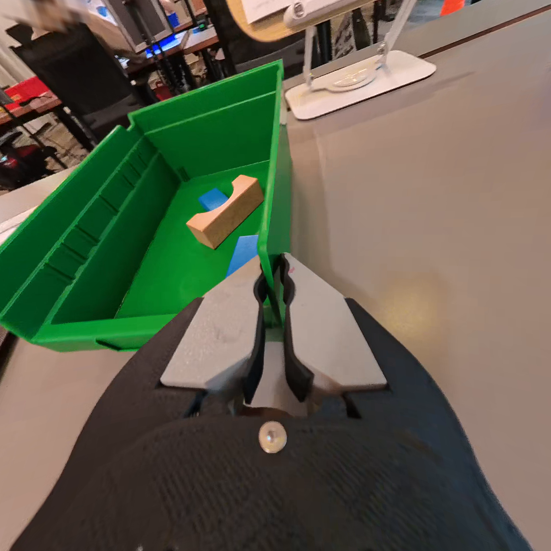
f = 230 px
### distance from the grey table near (417, 238) to pixel (481, 301)?
The actual distance between the grey table near (417, 238) and pixel (481, 301) is close to 6.8 centimetres.

### hey which is further back, pixel (39, 287) or pixel (200, 174)
Of the pair pixel (39, 287) and pixel (200, 174), the one farther out is pixel (200, 174).

### camera to the grey table near (417, 238) distance pls
In this image, the depth of the grey table near (417, 238) is roughly 20.0 centimetres.

### Estimate the distance that separates pixel (381, 388) and pixel (39, 287).
Going straight from pixel (381, 388) to pixel (39, 287) covers 24.5 centimetres.

